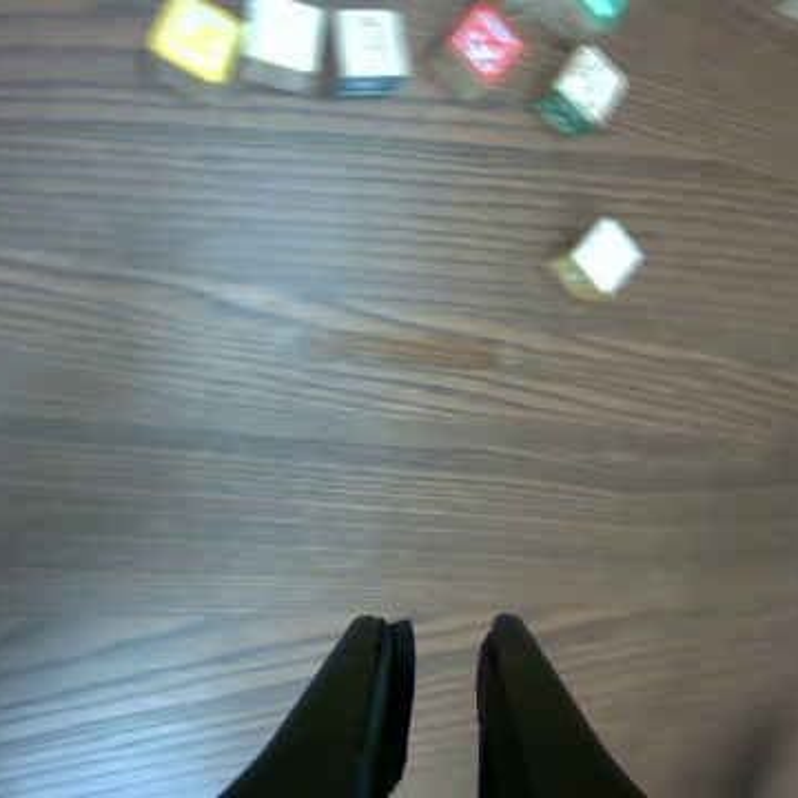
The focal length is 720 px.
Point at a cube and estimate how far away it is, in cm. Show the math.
Pixel: (601, 262)
Edge pixels: (570, 290), (629, 236)
Size in pixels = √((629 − 570)² + (290 − 236)²) = 80 px
Physical size ≈ 4.2 cm
Distance from the camera = focal length × physical size / size in pixels = 720 × 4.2 / 80 = 37.8 cm
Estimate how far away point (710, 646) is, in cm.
47.1
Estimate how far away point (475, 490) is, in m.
0.402
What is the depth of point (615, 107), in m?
0.418
